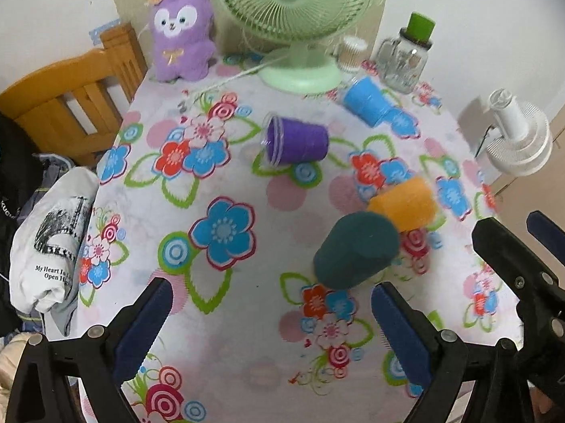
Question: How wide does the hand have to open to take the purple cup near (293,141) (metres)?
Answer: 0.058

Question: How long does the purple cup near (293,141) measure from end to end (metres)?
Answer: 0.088

Question: Give the 3D distance separating the purple plush toy near (182,17) and the purple cup near (293,141). Give it in metres.
Answer: 0.338

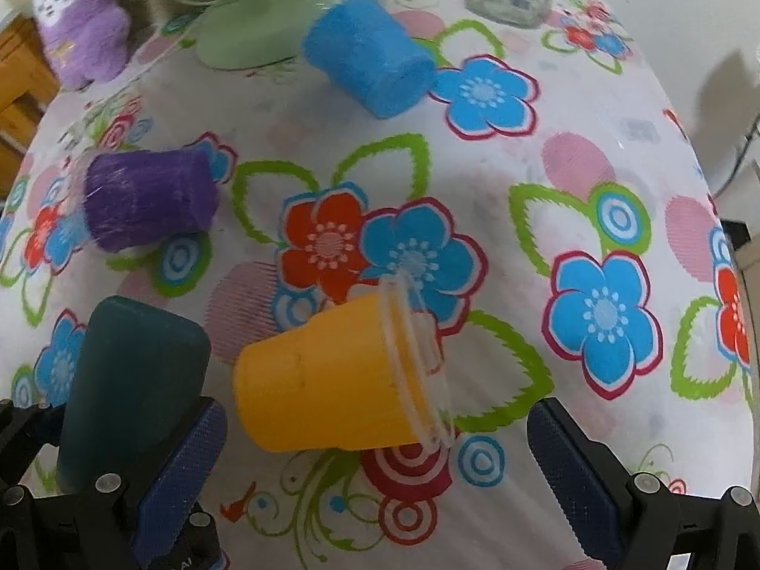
Question: How wide does the hand have to open to take the orange cup near (356,378) (metres)?
Answer: 0.057

Question: Give the 3D distance separating the purple plush toy near (96,52) and the purple cup near (141,198). Give it in metres.
Answer: 0.301

